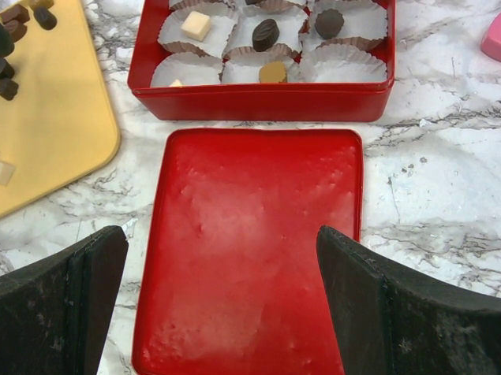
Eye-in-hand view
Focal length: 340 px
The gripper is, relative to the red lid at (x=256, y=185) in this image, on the left.
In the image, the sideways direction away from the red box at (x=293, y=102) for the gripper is left.
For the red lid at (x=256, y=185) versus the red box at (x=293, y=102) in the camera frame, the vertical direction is down.
